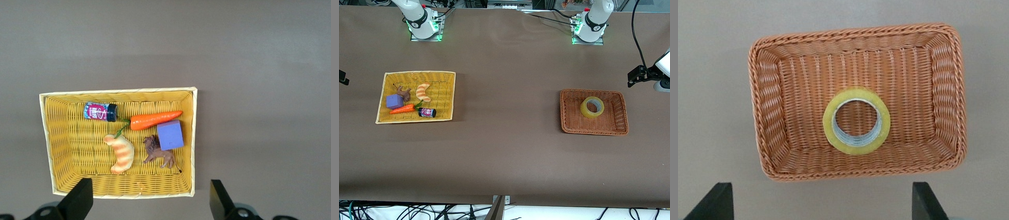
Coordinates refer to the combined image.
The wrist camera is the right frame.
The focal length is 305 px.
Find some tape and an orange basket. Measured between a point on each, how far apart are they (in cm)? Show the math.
Tape: pixel (857, 121), depth ~ 55.0 cm
Orange basket: pixel (767, 118), depth ~ 49.8 cm
Gap in the image plane ~ 15.2 cm
Depth gap = 55.0 - 49.8 = 5.2 cm
Total distance = sqrt(gap in the image plane**2 + depth gap**2) = sqrt(15.2**2 + 5.2**2) = 16.1 cm
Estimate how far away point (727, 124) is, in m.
0.568
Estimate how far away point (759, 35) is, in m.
0.549
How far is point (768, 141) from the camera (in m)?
0.501
